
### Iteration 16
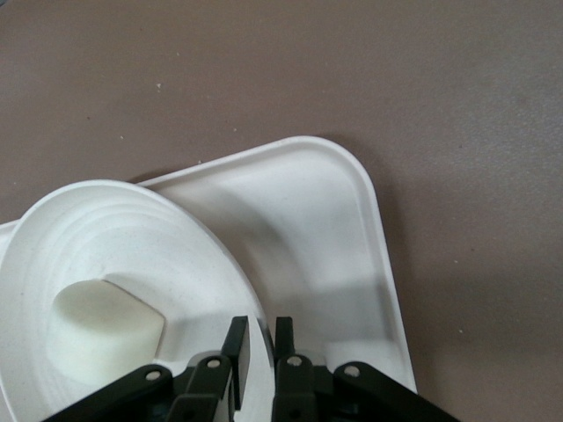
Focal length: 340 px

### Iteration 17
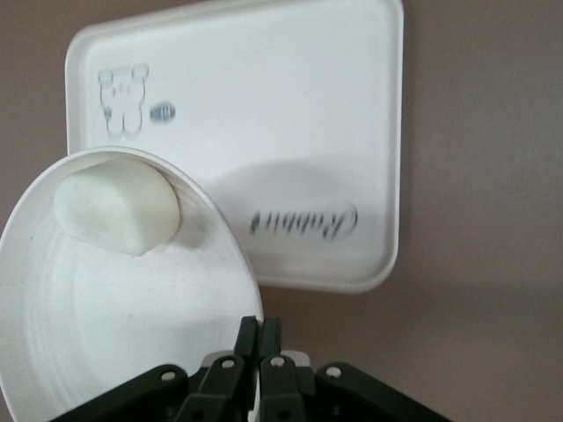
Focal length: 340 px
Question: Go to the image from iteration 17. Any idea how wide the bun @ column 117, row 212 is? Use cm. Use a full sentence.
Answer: Edge to edge, the bun @ column 117, row 212 spans 5.5 centimeters.

